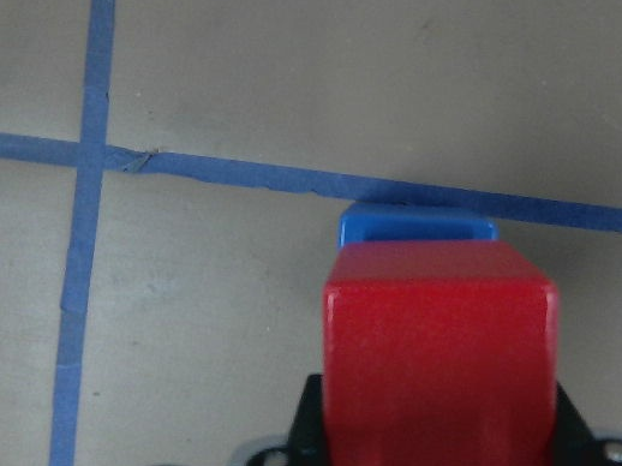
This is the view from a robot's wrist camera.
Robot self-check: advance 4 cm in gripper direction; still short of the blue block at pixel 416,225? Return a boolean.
false

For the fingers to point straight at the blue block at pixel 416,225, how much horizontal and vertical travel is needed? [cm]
0.3 cm left; 4.8 cm up

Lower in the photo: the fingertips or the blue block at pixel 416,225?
the fingertips

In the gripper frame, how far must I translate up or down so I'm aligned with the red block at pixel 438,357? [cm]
3.0 cm up

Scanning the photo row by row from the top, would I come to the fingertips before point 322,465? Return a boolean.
true

